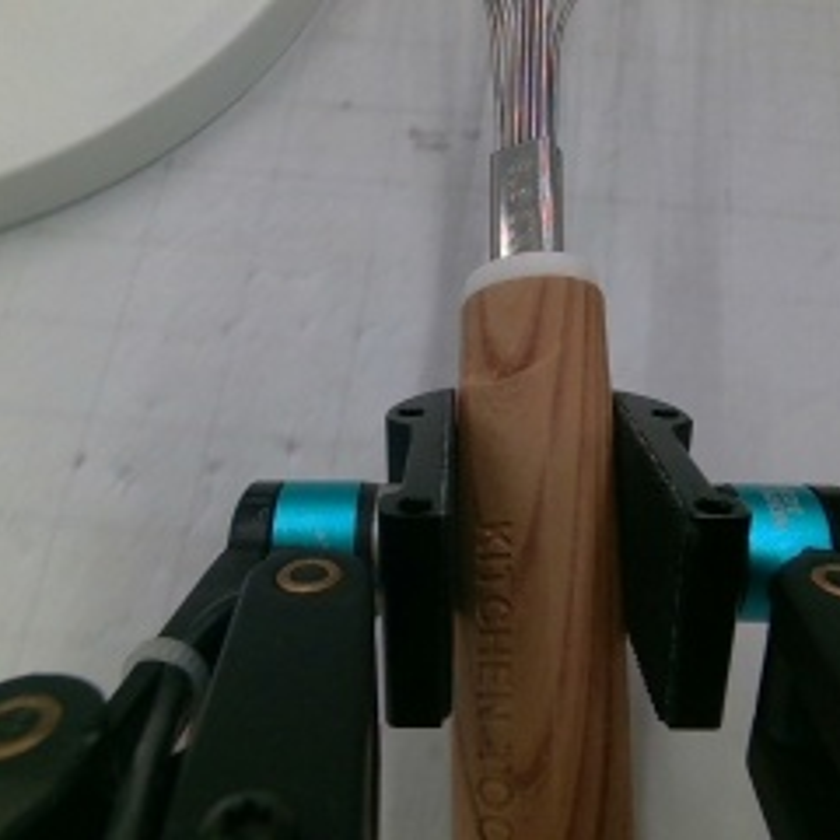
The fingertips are 2.6cm off the work surface.
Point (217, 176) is 0.0cm above the work surface.
